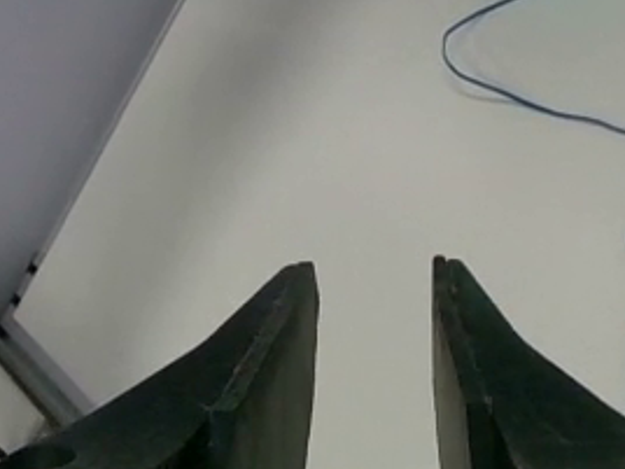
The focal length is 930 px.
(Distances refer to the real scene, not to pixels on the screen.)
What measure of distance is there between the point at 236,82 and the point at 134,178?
4.64 inches

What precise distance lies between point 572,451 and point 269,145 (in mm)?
568

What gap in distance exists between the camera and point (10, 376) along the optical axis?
0.745 meters

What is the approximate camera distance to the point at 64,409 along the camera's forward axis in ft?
2.264

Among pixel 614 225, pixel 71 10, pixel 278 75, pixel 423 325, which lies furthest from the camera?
pixel 71 10

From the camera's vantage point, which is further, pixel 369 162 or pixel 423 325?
pixel 369 162

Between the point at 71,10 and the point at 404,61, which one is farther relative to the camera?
the point at 71,10

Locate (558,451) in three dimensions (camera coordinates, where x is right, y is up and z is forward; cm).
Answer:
(2.0, -1.7, 7.4)

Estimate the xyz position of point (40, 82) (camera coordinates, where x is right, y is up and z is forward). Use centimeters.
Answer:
(-23.3, 13.2, 81.2)

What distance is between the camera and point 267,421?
0.103m

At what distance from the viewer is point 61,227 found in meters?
0.792

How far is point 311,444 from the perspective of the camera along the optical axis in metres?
0.519

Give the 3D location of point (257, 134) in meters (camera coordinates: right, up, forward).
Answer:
(-0.037, 0.070, 0.646)

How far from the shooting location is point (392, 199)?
53.7 cm

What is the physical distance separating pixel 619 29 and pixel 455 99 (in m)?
0.104

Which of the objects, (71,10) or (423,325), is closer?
(423,325)

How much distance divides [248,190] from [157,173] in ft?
0.369

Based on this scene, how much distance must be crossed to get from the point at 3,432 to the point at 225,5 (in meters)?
0.365

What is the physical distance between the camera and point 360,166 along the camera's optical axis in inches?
22.24

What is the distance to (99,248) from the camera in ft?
2.409

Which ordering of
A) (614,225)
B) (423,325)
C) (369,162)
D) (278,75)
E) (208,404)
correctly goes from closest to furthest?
(208,404)
(614,225)
(423,325)
(369,162)
(278,75)

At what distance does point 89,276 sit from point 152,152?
0.346 ft

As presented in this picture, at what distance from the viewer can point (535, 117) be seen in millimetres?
485
